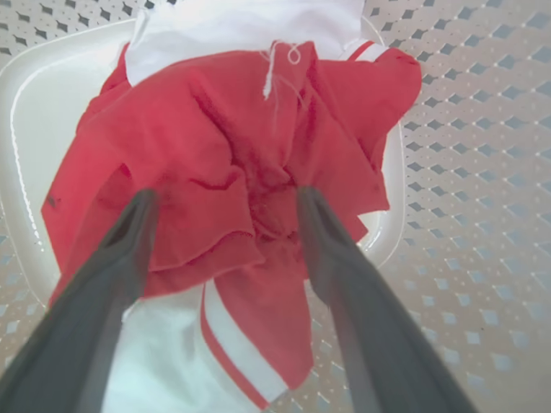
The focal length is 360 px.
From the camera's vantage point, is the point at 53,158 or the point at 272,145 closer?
the point at 272,145

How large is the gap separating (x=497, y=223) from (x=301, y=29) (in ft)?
0.470

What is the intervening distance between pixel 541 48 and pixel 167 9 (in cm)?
17.8

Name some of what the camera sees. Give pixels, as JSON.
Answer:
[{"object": "red clothes", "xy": [222, 138]}]

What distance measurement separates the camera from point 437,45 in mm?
190

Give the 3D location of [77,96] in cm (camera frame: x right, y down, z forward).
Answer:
(-12.7, -7.0, 21.1)

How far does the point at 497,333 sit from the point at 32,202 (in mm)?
269

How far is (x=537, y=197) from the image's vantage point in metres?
0.167

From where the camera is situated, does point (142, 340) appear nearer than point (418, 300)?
Yes

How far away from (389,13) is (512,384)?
0.187m

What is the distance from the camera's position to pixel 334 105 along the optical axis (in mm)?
174

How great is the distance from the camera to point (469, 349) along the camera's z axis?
7.21 inches

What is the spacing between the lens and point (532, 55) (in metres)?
0.150

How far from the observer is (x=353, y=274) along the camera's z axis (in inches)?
3.15

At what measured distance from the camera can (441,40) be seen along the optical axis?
0.611 feet

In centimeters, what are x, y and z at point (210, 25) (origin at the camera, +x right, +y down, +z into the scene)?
(-3.5, -9.9, 18.6)

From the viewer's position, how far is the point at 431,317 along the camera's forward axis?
0.209 metres
